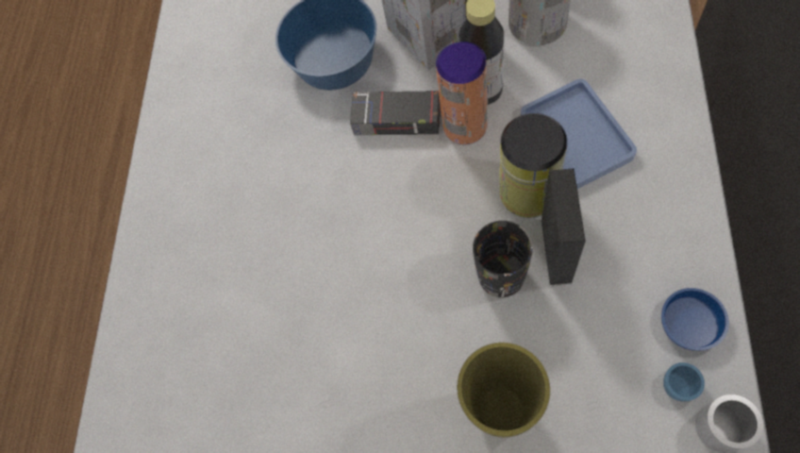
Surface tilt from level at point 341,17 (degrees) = 74
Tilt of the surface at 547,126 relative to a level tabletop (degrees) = 0
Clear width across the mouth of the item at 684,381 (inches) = 1.2
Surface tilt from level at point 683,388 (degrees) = 0
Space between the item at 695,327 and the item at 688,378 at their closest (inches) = 0.6
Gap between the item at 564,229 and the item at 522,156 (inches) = 0.2
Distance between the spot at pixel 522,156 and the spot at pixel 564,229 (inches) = 3.5
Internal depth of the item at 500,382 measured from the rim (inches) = 4.8
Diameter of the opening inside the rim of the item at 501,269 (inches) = 2.2
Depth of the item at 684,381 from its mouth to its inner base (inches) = 0.7
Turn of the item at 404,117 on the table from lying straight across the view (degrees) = 3
